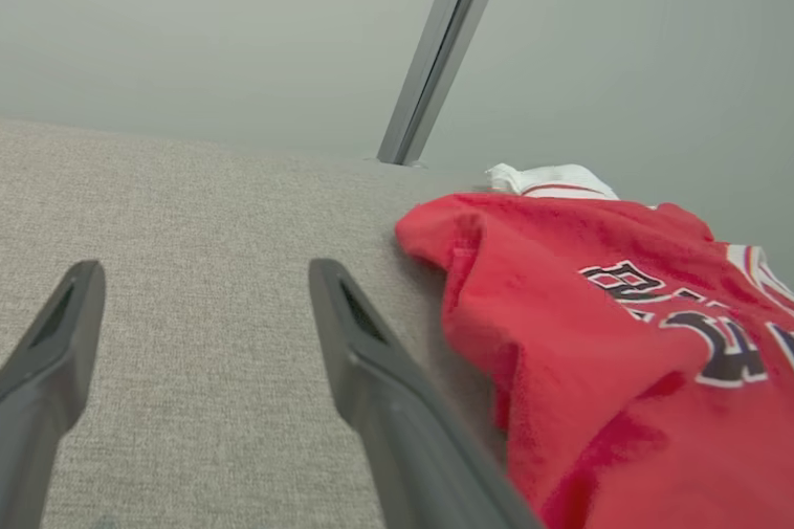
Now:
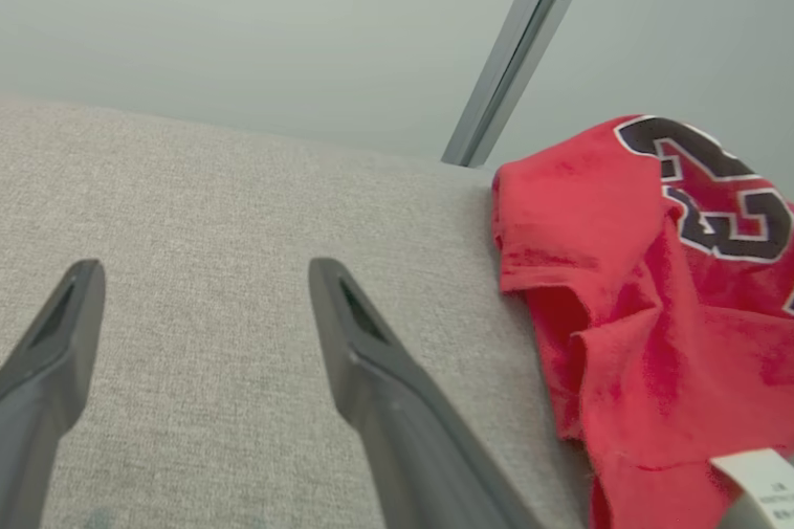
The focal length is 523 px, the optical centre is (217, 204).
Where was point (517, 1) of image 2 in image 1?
out of view
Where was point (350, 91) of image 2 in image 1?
[283, 93]
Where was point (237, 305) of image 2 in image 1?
[143, 324]
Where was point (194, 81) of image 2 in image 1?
[126, 89]
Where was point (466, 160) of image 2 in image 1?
[400, 158]
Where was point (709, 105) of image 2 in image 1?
[626, 90]
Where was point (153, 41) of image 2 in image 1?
[81, 50]
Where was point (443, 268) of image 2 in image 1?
[360, 270]
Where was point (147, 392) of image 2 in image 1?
hidden
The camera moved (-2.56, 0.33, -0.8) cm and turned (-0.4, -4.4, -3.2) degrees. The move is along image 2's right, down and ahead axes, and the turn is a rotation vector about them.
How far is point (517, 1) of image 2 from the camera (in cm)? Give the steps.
Same point in image 1: out of view, so can't triangulate
Estimated depth ≈ 59.4 cm
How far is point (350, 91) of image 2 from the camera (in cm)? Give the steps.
Same point in image 1: (283, 93)
Lens distortion: small
Corrected for the turn = (283, 93) rotated by (0.4, 4.4, 3.2) degrees = (331, 93)
Shift in x = 331 − 350 = -19 px
Pixels from centre = 331 − 217 = 114 px
Depth = (focal length × move right − pixels from centre × move ahead) / shift = (523 × (-2.56) − 114 × (-0.8)) / (-19) = (-1338.88 − (-91.2)) / (-19) = -1247.68 / (-19) = 65.7 cm
